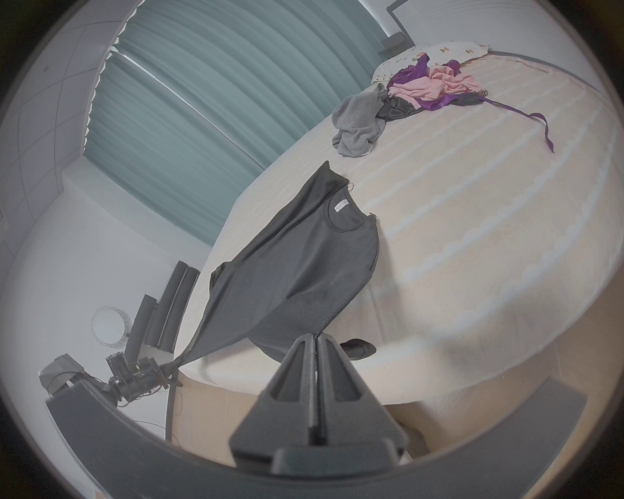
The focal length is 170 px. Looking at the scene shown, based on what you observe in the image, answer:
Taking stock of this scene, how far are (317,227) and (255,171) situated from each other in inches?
64.32

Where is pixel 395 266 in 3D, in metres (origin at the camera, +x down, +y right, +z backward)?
(0.022, 0.108, -0.204)

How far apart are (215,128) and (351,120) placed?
5.201 ft

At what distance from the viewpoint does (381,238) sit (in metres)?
0.239

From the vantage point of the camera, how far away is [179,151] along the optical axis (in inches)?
53.49

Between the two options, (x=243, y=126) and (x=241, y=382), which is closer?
(x=241, y=382)

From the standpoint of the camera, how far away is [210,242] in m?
2.430

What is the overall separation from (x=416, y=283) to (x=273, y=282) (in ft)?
0.908

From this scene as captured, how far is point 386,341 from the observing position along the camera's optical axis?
0.538 ft

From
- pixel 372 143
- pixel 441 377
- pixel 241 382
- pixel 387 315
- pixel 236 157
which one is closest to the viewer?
pixel 441 377

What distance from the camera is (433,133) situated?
0.877 ft

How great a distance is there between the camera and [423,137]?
0.924 ft

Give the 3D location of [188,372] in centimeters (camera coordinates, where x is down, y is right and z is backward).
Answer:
(48.3, -48.5, -47.7)

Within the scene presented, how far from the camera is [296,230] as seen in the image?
40.9 cm

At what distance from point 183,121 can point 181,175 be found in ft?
2.102

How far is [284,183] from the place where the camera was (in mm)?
698

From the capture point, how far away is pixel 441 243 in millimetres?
174

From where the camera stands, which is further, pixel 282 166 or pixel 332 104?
pixel 332 104

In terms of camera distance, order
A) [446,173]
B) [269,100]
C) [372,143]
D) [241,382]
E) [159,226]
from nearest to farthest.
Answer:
[446,173] → [241,382] → [372,143] → [269,100] → [159,226]

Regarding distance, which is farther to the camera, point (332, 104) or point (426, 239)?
point (332, 104)

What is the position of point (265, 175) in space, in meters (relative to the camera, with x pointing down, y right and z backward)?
(-0.549, -0.346, -1.169)

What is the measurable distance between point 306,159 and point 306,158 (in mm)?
17

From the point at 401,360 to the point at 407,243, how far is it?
14.3 cm
